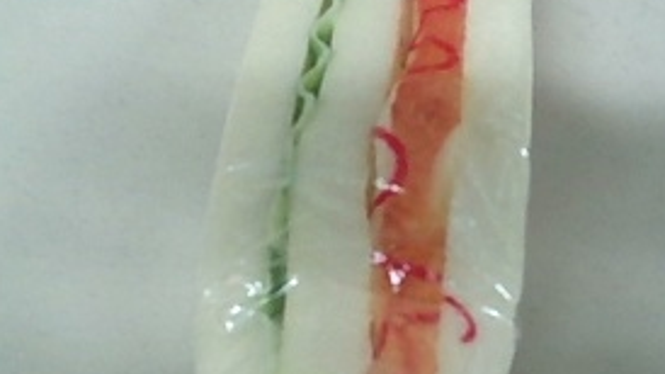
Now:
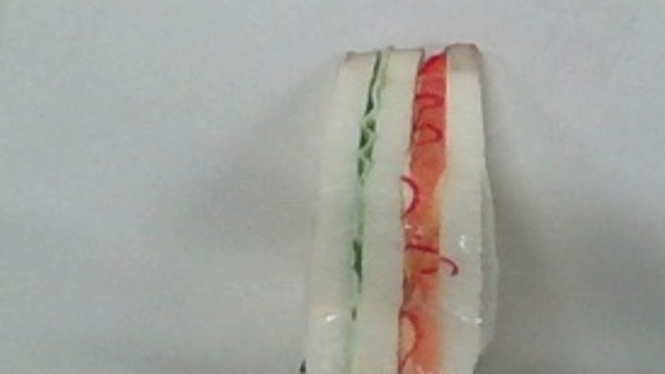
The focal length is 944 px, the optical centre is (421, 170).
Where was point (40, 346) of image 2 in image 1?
out of view
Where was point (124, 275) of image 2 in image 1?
out of view
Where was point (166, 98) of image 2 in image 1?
out of view
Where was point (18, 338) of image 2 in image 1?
out of view
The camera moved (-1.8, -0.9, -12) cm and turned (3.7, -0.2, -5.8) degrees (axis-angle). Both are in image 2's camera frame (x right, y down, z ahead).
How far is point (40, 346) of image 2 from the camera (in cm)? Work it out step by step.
Match in image 1: out of view, so can't triangulate
Depth by eye ≈ 34.7 cm
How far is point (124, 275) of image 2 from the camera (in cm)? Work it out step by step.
Match in image 1: out of view, so can't triangulate
Depth by eye ≈ 34.1 cm
